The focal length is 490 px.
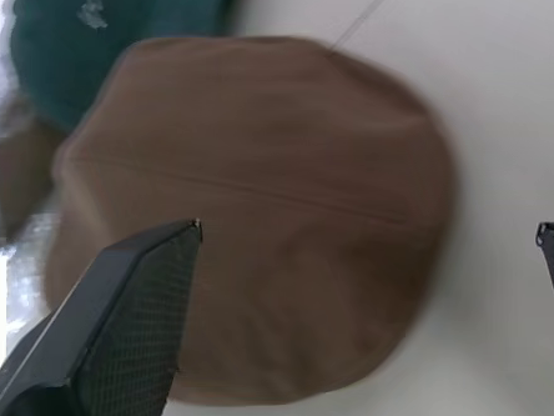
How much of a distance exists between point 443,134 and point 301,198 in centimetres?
7.5

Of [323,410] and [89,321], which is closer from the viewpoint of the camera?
[89,321]

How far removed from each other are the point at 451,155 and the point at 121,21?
1.120 feet

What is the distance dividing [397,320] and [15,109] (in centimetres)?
50.1

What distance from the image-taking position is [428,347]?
0.588 ft

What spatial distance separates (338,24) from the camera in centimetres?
29.7

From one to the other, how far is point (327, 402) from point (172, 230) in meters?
0.137

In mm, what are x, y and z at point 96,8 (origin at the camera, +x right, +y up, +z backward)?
(-157, 175, -441)

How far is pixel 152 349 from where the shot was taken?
7.8 cm

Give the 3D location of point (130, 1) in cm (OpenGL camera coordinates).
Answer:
(-12.5, 17.8, -43.2)

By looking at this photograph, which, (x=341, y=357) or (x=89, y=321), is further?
(x=341, y=357)

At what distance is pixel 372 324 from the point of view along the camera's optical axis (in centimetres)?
18.8

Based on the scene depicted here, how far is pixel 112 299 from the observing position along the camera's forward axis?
0.223 feet

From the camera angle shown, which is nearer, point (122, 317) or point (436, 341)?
point (122, 317)

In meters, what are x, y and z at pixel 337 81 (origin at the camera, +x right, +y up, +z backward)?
(0.028, 0.058, -0.222)

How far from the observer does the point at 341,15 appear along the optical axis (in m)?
0.299

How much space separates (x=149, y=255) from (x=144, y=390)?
2.0 cm

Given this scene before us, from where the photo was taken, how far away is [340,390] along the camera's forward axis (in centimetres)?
19.8

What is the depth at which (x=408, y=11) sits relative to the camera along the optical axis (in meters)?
0.260

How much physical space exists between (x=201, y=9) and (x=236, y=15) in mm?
28

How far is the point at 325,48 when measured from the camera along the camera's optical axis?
0.756 feet
